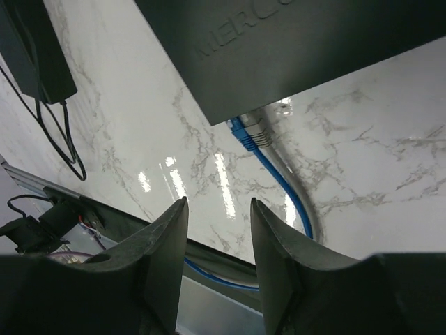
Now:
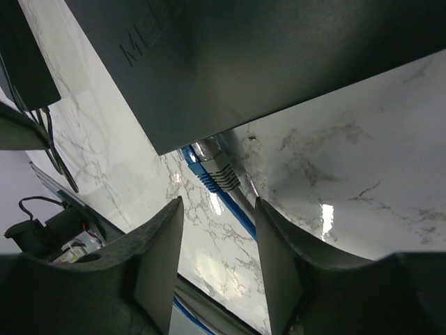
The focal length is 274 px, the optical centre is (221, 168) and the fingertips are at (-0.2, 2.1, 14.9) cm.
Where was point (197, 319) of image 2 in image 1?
[212, 274]
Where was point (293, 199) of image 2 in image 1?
[312, 148]
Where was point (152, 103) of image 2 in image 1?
[215, 86]
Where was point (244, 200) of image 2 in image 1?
[275, 154]
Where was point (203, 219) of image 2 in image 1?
[228, 179]
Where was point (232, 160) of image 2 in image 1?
[266, 125]
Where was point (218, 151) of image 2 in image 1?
[259, 118]
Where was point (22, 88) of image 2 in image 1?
[47, 84]
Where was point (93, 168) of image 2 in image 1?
[104, 155]
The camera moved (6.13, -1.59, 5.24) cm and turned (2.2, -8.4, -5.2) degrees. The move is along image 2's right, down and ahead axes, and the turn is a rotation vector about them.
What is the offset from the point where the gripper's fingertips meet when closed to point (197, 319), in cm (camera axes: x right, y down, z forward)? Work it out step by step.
In image 1: (212, 274)
Lens distortion: small
Without the rotation = (212, 274) rotated by (-2.2, 8.4, 5.2) degrees = (242, 287)
Parallax in x = 242 - 197 = 45 px
Pixels from centre = 242 - 221 = 21 px
Depth = (focal length * move right - pixels from centre * move ahead) / parallax = (274 * 6.13 - 21 * 5.24) / 45 = (1679.62 - 110.04) / 45 = 1569.58 / 45 = 34.9 cm
Right of the camera ~ -3.1 cm
Down from the camera ~ 19.5 cm
Offset = (right, down, depth) - fingertips = (-3.1, 19.5, 34.9) - (-0.2, 2.1, 14.9) = (-2.9, 17.4, 20.0) cm
Between the fingers? no
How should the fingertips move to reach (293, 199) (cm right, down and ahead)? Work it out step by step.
In image 1: (312, 148)
Lens distortion: small
Without the rotation = (312, 148) rotated by (-2.2, 8.4, 5.2) degrees = (360, 168)
Parallax in x = 360 - 293 = 67 px
Pixels from centre = 360 - 221 = 139 px
Depth = (focal length * move right - pixels from centre * move ahead) / parallax = (274 * 6.13 - 139 * 5.24) / 67 = (1679.62 - 728.36) / 67 = 951.26 / 67 = 14.2 cm
Right of the camera = (x - centre x) * depth / focal length = (293 - 221) * 14.2 / 274 = 3.7 cm
Down from the camera = (y - centre y) * depth / focal length = (199 - 168) * 14.2 / 274 = 1.6 cm
Offset = (right, down, depth) - fingertips = (3.7, 1.6, 14.2) - (-0.2, 2.1, 14.9) = (3.9, -0.5, -0.7) cm
Between the fingers? maybe
